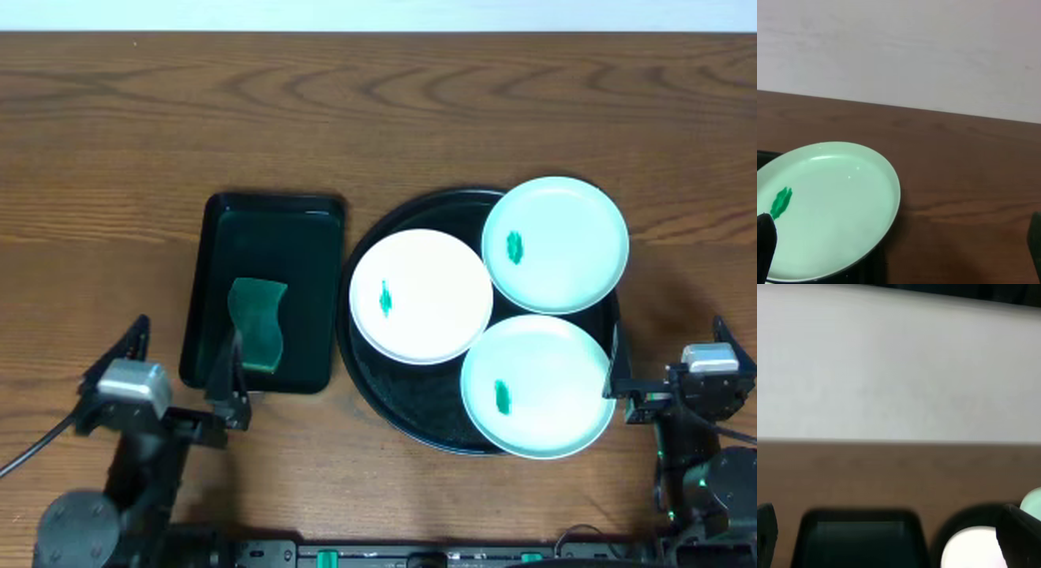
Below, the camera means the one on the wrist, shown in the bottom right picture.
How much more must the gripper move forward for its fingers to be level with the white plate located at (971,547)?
approx. 8.3 in
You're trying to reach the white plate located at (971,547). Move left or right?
right
